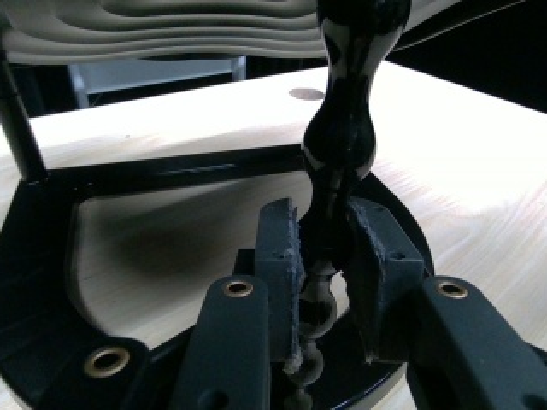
> How far into the scene is pixel 202,76, counting from the camera?
I'd say 179.1 centimetres.
> Between pixel 2,323 and pixel 286,260, which is nearer the lens?
Pixel 286,260, by the look of it.
> If you measured from the camera, would pixel 98,219 or pixel 67,313 be closer?
The nearer one is pixel 67,313.
> distance camera pixel 402,161
Approximately 36.1 centimetres.
> Pixel 98,219 is how far from pixel 67,313?
Close to 9.2 centimetres.
> I want to know how far pixel 317,332 is from the camera.
9.9 centimetres.
> Report the point-to-point distance between pixel 2,323 and pixel 402,161.
I get 32.9 centimetres.
